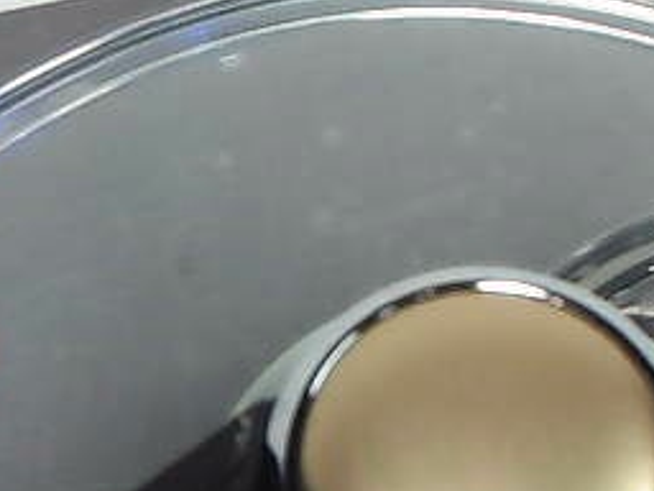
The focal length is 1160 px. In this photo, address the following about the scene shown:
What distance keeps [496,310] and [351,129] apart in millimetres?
97

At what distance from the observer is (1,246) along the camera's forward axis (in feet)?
0.669

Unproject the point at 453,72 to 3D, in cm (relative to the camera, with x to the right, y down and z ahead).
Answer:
(2.3, -3.2, 21.4)

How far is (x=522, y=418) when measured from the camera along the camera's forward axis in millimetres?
110

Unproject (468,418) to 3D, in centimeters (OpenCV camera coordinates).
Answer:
(1.3, 1.6, 11.0)

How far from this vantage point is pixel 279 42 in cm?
22.1

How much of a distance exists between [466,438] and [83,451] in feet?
0.293

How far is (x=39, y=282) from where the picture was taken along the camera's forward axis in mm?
199

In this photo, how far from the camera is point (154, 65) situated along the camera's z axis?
0.220 meters

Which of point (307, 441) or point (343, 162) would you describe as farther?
point (343, 162)

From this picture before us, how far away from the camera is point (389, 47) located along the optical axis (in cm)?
21.9

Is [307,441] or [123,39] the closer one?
[307,441]

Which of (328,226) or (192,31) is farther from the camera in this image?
(192,31)

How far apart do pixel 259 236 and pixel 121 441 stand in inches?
1.59

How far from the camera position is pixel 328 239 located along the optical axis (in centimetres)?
19.8

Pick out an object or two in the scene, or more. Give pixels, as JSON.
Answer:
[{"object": "glass lid", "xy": [162, 226]}]

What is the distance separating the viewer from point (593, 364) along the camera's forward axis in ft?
0.370

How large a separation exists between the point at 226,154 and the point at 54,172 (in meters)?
0.029
